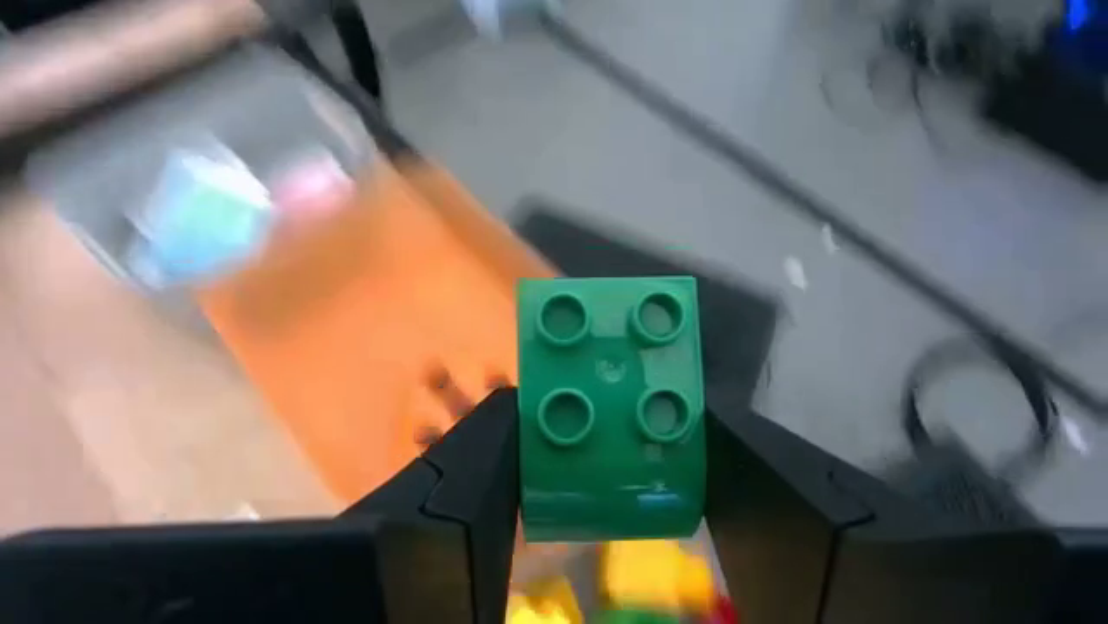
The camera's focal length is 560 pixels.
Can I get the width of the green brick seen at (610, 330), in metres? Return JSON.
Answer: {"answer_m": 0.030}
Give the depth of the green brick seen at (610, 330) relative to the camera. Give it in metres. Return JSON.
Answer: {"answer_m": 0.096}
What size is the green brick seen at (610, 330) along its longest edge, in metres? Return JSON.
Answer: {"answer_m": 0.043}
